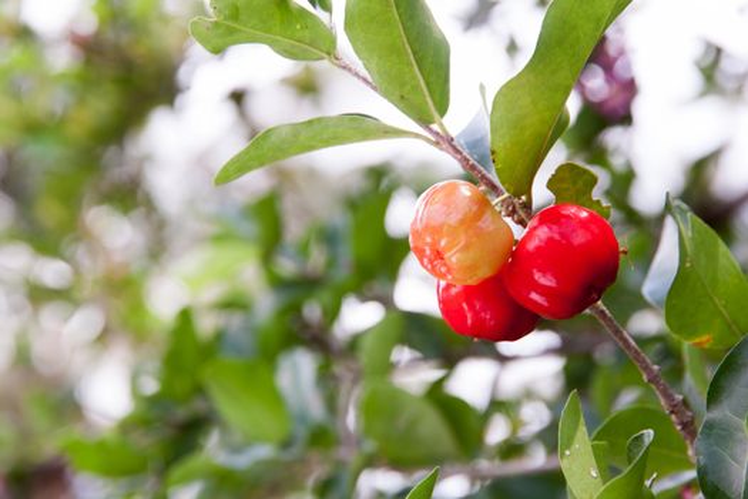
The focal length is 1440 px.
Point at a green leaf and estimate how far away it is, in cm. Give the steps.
Position in the image: (307, 141)
Edge pixels: (215, 177), (422, 136)
Size in pixels = √((422 - 215)² + (177 - 136)²) = 211 px
Real size ≈ 3.9 cm
Depth = focal length · real size / size in pixels = 1440 · 3.9 / 211 = 26.6 cm
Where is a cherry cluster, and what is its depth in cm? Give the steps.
Position in the image: (509, 268)
Edge pixels: (411, 245), (614, 278)
Size in pixels = √((614 - 411)² + (278 - 245)²) = 206 px
Real size ≈ 3.5 cm
Depth = focal length · real size / size in pixels = 1440 · 3.5 / 206 = 24.5 cm
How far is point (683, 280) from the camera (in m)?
0.268
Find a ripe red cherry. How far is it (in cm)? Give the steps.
Position in the image: (563, 261)
Edge pixels: (523, 305), (601, 217)
Size in pixels = √((601 - 523)² + (305 - 217)²) = 118 px
Real size ≈ 2.0 cm
Depth = focal length · real size / size in pixels = 1440 · 2.0 / 118 = 24.4 cm
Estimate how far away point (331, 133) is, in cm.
26.3
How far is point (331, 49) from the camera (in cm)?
26.4
